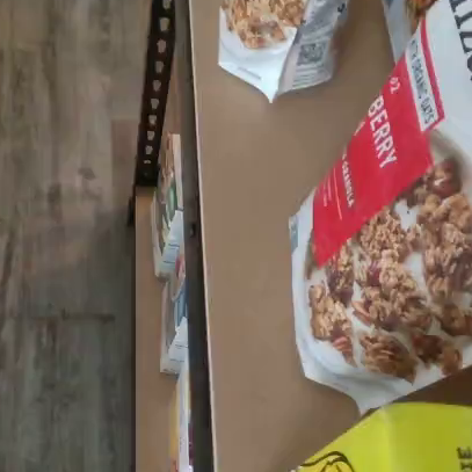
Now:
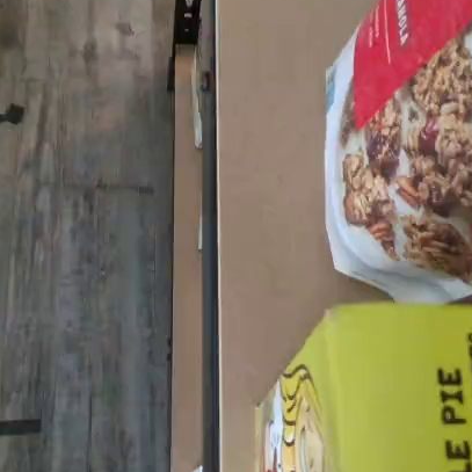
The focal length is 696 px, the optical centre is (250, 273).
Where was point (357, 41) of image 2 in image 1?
[314, 201]
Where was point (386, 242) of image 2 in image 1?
[346, 353]
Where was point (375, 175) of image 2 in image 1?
[335, 301]
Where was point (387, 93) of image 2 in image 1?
[341, 241]
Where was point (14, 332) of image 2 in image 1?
out of view
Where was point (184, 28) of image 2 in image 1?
[144, 172]
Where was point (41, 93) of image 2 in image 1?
[7, 232]
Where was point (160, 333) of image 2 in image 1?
[122, 458]
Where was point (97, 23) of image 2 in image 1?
[61, 168]
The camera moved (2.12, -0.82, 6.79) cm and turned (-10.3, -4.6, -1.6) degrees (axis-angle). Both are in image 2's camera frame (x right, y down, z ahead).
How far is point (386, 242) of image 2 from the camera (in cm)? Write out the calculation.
Match in image 1: (346, 353)
Lens distortion: small
With the camera's turn undone = (346, 353) rotated by (10.3, 4.6, 1.6) degrees = (403, 231)
Disparity in x = 403 − 386 = 17 px
Pixels from centre = 403 − 250 = 153 px
Depth = (focal length × move right − pixels from centre × move ahead) / disparity = (696 × 2.12 − 153 × 6.79) / 17 = (1475.52 − 1038.87) / 17 = 436.65 / 17 = 25.7 cm
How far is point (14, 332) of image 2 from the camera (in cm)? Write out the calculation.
Match in image 1: out of view, so can't triangulate
Depth ≈ 98.0 cm
